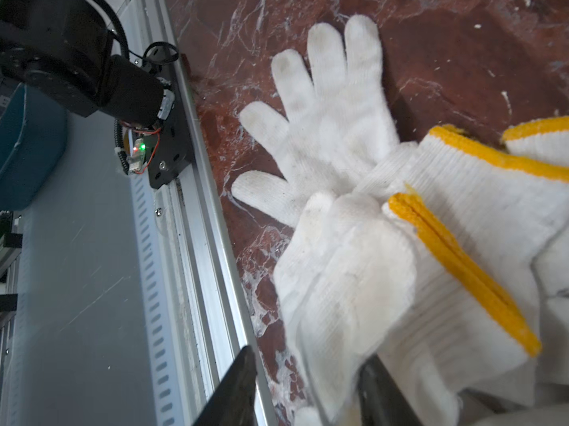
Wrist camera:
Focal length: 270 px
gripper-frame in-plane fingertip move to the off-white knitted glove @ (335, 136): Right 2.0 centimeters; up 4.3 centimeters.
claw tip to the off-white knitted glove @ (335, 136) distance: 13.5 centimeters.
